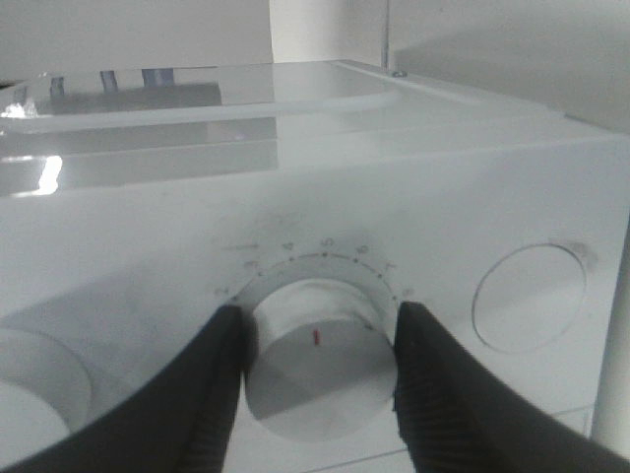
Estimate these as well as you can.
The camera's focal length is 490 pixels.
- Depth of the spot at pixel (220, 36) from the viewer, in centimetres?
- 89.1 centimetres
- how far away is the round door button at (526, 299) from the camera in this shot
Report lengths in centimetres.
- 14.0 centimetres
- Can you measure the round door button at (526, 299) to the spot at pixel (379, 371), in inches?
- 2.1 inches
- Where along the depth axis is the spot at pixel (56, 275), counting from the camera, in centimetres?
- 10.8 centimetres
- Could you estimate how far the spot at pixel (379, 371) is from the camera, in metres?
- 0.112 metres
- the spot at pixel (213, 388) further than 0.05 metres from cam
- Yes
